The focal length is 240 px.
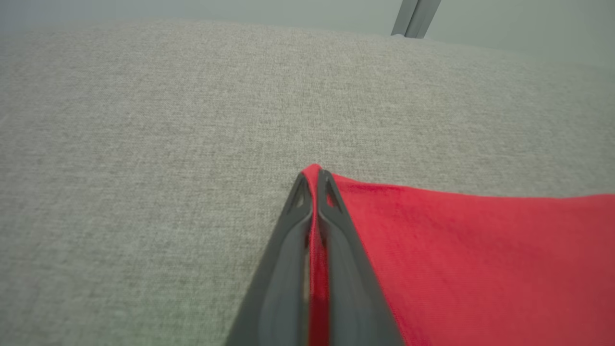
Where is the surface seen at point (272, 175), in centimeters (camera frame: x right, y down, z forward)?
(-1.7, 0.5, 10.8)

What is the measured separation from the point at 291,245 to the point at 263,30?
192 millimetres

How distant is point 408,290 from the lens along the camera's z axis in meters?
0.082

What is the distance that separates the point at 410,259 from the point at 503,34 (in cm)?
63.4

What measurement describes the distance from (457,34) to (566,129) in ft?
1.476

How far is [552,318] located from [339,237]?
8.6 centimetres

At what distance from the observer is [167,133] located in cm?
11.8

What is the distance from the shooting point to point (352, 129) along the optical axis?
0.423 feet

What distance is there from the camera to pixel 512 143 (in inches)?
5.27

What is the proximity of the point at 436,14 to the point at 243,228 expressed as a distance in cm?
56.6

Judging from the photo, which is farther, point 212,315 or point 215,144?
point 215,144

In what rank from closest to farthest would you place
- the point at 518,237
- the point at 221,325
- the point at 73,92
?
1. the point at 221,325
2. the point at 518,237
3. the point at 73,92

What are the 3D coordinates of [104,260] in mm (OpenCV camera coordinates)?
(-75, 35, 82)

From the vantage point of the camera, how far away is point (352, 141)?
12.3cm

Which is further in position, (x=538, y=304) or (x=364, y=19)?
(x=364, y=19)

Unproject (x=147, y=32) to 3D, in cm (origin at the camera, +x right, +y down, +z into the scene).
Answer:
(-13.1, -10.7, 18.3)

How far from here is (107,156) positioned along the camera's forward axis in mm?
107

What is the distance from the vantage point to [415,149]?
4.88 inches

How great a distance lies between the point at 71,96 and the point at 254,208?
0.136 metres

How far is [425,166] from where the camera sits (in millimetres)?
118

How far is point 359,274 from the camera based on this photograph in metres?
0.061

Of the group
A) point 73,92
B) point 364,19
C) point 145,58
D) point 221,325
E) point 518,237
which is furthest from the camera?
point 364,19

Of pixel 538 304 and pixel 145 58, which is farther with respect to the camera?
pixel 145 58
